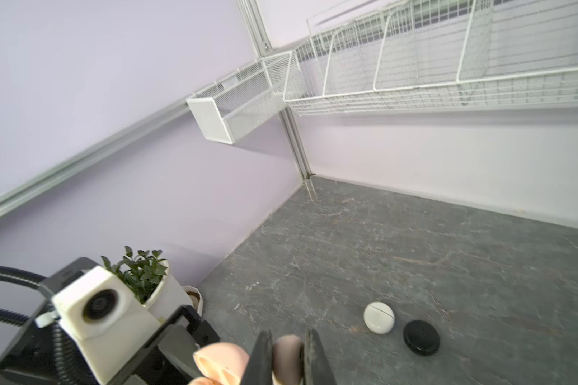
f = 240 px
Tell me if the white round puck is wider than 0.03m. yes
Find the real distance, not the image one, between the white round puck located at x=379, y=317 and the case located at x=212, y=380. roughly 0.345m
